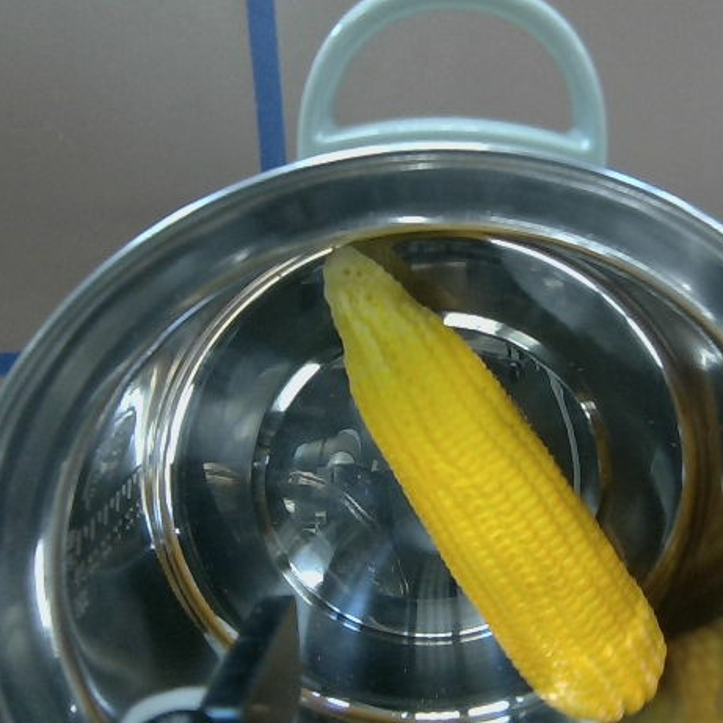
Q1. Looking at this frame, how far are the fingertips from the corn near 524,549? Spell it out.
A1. six centimetres

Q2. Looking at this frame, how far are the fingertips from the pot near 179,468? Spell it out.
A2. fifteen centimetres

